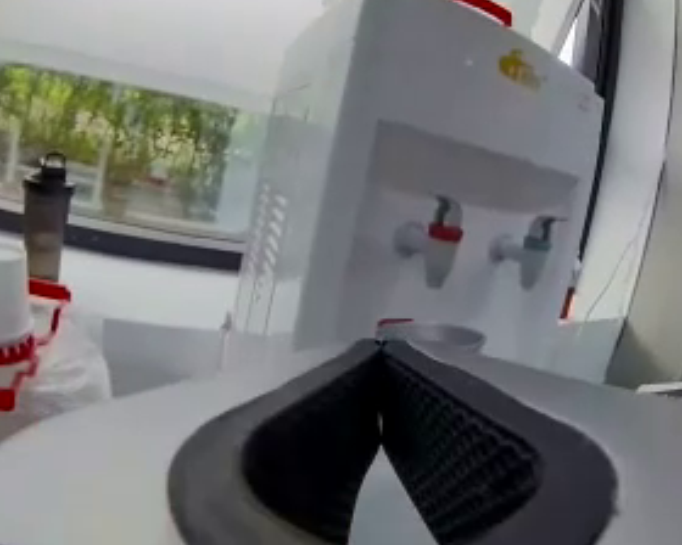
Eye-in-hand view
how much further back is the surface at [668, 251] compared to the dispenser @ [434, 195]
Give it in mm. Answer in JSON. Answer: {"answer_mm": 740}
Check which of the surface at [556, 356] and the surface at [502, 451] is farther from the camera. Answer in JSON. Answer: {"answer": "surface at [556, 356]"}
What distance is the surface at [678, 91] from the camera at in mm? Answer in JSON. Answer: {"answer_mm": 878}
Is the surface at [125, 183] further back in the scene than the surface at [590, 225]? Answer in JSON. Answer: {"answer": false}
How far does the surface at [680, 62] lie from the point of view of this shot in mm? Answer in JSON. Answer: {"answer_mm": 841}
